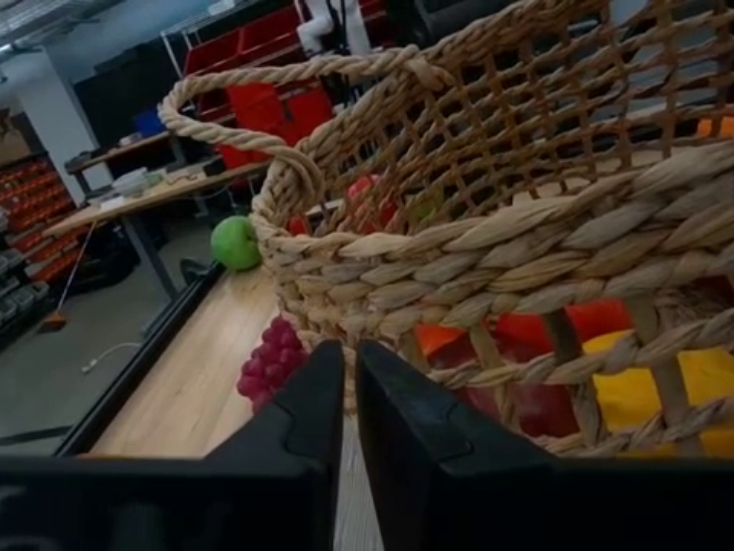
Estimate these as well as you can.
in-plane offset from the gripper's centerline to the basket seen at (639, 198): Right 64 mm; up 35 mm.
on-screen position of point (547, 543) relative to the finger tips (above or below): Below.
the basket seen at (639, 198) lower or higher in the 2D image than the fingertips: Higher.
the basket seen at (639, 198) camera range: 111 mm.
